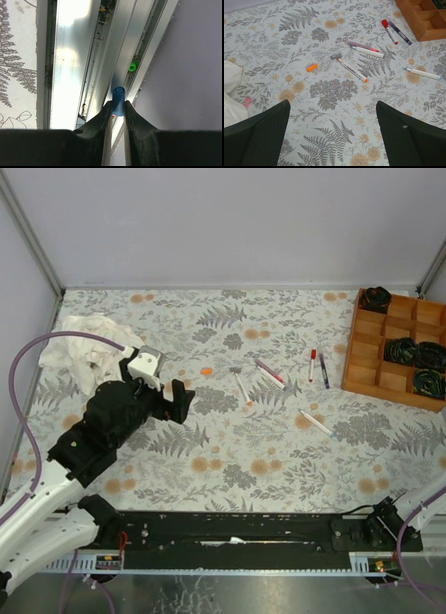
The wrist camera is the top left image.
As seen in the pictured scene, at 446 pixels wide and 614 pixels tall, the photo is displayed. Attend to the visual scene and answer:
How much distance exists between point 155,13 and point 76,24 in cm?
6.6

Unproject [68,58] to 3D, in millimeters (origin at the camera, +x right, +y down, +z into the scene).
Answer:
(-27, -16, 98)

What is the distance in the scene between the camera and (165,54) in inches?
4.92

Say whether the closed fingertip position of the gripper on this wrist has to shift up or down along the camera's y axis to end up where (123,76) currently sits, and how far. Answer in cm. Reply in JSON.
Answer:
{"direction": "up", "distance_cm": 2.7}

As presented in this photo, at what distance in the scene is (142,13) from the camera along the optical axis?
0.114 meters

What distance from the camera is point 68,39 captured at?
0.295ft

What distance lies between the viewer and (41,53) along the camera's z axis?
0.269 feet

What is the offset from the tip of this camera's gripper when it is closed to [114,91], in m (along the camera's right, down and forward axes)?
(-0.004, -0.012, -0.015)

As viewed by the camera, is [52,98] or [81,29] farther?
[52,98]

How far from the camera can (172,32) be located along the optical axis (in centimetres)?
11.8

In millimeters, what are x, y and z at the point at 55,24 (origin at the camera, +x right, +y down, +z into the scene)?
(-31, -33, 85)

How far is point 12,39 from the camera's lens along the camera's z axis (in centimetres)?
6.8

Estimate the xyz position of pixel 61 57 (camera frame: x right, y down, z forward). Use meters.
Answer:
(-0.032, -0.016, 0.097)

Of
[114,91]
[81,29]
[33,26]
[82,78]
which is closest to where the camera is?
[33,26]

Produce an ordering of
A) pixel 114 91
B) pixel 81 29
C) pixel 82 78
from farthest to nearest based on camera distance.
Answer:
pixel 114 91 → pixel 82 78 → pixel 81 29

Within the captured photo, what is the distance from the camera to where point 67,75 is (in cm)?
10.6

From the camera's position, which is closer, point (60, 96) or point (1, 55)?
point (1, 55)

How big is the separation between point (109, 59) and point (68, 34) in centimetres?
3.0

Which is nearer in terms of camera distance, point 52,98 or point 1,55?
point 1,55

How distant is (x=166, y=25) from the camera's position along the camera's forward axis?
12.0cm

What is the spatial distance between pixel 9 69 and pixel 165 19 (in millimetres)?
112

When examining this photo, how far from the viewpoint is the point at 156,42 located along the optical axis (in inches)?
5.11

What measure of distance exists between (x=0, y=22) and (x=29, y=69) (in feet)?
0.078

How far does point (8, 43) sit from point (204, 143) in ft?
0.271

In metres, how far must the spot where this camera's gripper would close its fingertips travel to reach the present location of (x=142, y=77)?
0.036

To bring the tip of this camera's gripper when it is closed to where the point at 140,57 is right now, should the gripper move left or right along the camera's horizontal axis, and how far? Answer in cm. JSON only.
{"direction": "right", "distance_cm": 2.1}

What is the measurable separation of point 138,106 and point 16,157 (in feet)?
0.457
